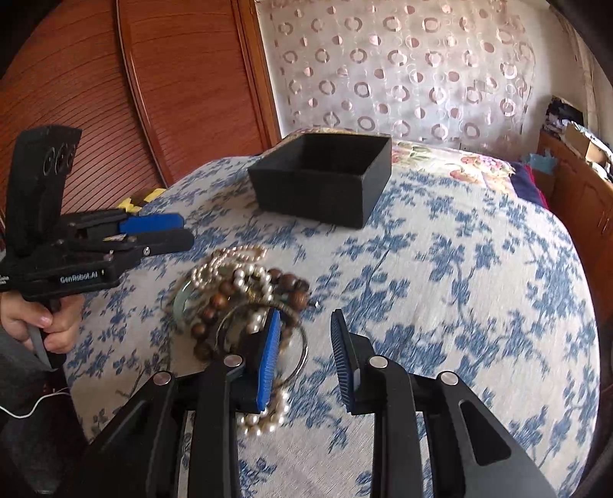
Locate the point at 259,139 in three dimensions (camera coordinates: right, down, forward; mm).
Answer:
(-273, -717, 1281)

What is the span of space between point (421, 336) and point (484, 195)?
229 mm

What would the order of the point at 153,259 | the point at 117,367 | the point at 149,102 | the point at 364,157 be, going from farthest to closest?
the point at 149,102
the point at 364,157
the point at 153,259
the point at 117,367

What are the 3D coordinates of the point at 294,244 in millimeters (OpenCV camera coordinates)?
(-11, -13, 222)

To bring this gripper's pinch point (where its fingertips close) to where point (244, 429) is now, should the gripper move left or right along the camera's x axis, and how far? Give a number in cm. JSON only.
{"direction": "left", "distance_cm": 3.6}

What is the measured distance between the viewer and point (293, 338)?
15.3 cm

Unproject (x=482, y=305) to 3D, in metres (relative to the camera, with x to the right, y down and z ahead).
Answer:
(0.134, 0.036, 0.139)

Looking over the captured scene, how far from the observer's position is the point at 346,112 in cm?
179.8

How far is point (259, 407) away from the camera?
0.213 feet

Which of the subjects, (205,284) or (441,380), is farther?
(205,284)

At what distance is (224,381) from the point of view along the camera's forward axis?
66mm

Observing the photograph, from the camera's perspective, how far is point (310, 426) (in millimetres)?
109

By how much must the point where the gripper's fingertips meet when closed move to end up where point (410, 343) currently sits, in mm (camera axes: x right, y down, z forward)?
(67, 18, 5)

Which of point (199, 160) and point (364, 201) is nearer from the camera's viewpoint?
point (364, 201)

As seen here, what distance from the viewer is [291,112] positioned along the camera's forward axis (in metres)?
2.016

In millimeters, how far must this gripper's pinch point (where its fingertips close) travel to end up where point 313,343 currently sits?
28

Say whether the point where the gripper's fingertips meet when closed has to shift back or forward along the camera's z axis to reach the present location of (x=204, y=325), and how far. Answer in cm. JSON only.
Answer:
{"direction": "forward", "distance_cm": 2.0}

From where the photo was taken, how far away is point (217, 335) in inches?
5.33

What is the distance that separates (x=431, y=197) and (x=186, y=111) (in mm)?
1051

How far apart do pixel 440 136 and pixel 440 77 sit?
53.4 centimetres

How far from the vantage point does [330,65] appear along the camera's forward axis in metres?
1.520

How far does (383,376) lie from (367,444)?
0.220ft

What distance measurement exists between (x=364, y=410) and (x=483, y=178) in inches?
45.41

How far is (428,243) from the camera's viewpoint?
7.64 inches

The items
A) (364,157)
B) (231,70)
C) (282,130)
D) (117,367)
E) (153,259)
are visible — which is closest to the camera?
(117,367)

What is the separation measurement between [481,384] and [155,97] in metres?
1.151

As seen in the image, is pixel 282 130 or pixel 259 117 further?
pixel 282 130
